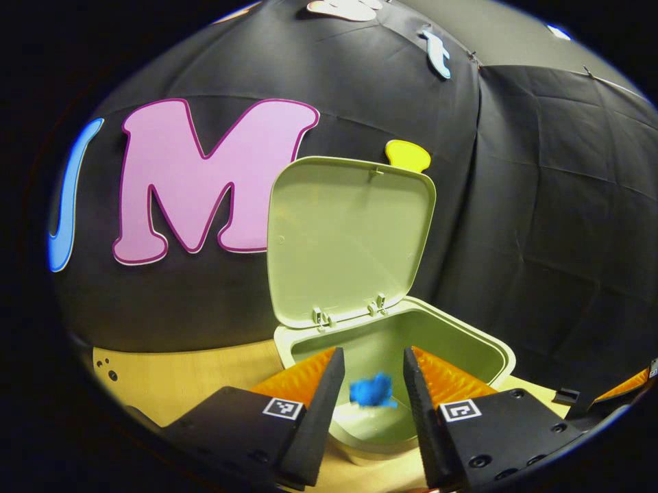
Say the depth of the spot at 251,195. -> The distance from the camera to the spot at 251,195 is 0.330 m.
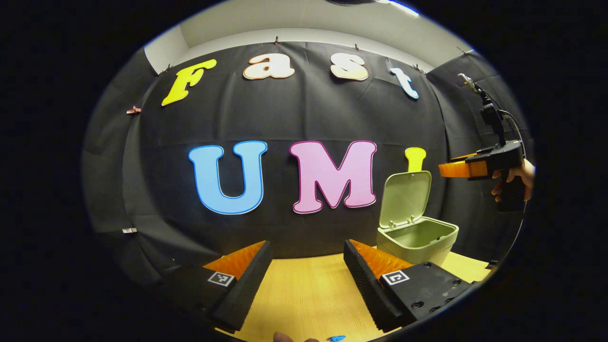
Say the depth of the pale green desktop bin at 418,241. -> The distance from the camera to the pale green desktop bin at 418,241 is 0.396 m.
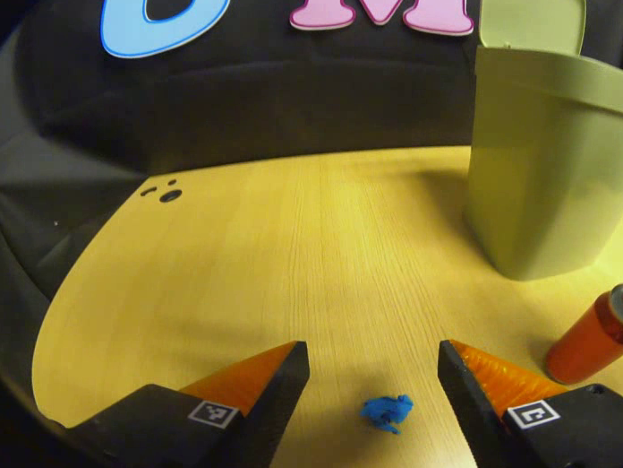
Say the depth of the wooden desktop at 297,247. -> The distance from the camera to the wooden desktop at 297,247 is 0.389 m.
